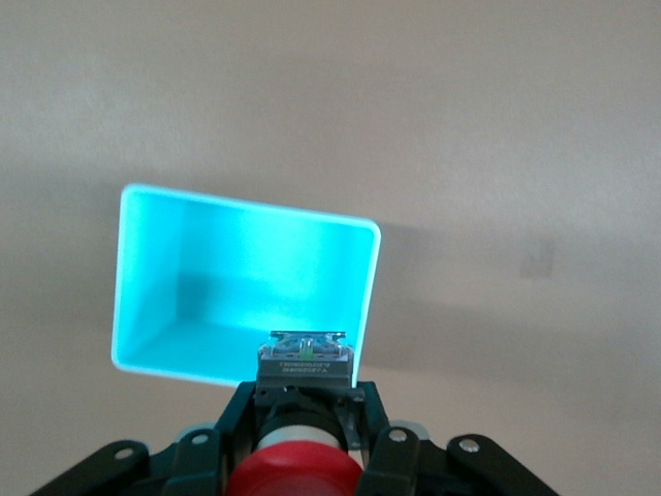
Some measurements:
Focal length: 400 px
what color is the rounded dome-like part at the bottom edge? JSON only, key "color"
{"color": "red"}
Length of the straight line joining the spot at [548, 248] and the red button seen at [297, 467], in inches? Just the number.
10.2
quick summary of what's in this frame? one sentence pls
A bright cyan open-topped bin sits on a plain greyish-beige surface, with black hardware, a clear-topped connector-like part and a red rounded part at the bottom of the frame.
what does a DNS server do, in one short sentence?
It translates domain names into IP addresses.
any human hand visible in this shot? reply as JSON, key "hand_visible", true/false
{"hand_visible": false}
